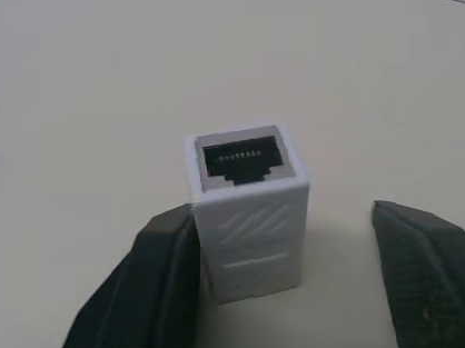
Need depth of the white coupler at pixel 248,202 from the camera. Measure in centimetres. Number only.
7.8
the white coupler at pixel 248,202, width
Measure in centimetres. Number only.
2.0
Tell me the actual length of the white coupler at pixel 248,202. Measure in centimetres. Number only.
3.5
